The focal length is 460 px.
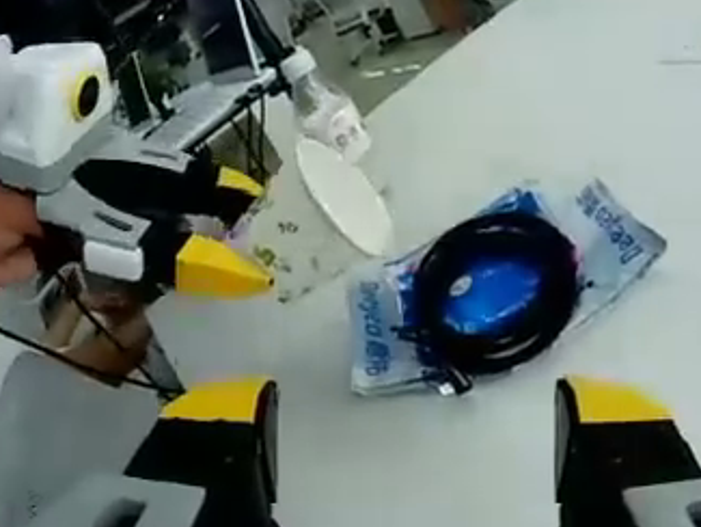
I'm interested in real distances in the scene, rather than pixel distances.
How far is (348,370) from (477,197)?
19.7cm

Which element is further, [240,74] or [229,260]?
[240,74]

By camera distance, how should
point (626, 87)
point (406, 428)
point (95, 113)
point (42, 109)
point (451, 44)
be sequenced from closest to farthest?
1. point (42, 109)
2. point (95, 113)
3. point (406, 428)
4. point (626, 87)
5. point (451, 44)

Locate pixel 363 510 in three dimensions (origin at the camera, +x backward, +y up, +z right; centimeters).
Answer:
(-23.7, -14.4, 0.3)

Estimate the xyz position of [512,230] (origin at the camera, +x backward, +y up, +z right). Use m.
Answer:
(-0.296, 0.021, 0.110)

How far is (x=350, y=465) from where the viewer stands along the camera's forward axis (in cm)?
26.5

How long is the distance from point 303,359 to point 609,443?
307 millimetres

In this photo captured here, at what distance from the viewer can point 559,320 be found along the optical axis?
243mm

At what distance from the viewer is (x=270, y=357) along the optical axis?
1.256 feet

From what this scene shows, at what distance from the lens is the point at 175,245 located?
219mm

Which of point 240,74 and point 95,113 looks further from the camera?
point 240,74

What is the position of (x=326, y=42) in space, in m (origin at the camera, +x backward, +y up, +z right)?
(-4.643, 2.439, -0.307)

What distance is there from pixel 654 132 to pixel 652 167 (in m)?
0.053

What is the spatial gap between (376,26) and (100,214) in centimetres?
475.8

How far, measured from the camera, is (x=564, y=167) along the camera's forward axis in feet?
1.202

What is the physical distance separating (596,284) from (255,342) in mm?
290

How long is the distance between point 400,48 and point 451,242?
4.388m

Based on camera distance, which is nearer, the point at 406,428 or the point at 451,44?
the point at 406,428

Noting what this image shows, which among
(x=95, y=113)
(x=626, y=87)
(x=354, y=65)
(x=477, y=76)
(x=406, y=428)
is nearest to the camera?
(x=95, y=113)

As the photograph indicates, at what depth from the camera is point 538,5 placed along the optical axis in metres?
0.779

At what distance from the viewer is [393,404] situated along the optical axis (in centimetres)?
28.5

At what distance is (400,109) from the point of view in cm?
67.0

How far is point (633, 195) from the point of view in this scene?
296mm
